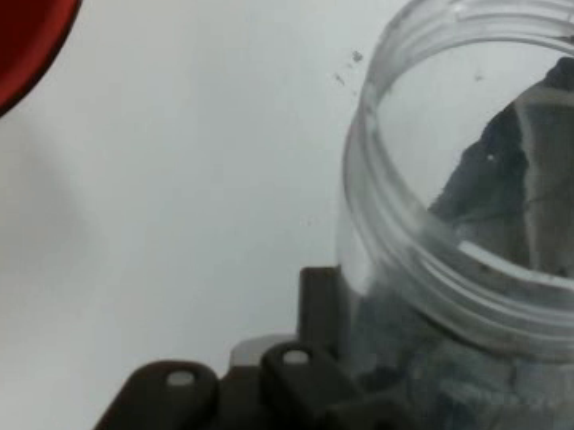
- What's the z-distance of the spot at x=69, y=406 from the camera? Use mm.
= 378
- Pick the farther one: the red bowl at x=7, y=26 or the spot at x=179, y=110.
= spot at x=179, y=110
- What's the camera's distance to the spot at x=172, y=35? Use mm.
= 405
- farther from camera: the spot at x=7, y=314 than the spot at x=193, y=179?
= No
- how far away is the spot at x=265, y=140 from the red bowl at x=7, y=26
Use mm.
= 182
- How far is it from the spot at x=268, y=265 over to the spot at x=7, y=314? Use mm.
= 143
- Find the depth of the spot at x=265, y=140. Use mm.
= 455
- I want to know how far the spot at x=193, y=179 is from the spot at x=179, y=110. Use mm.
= 31
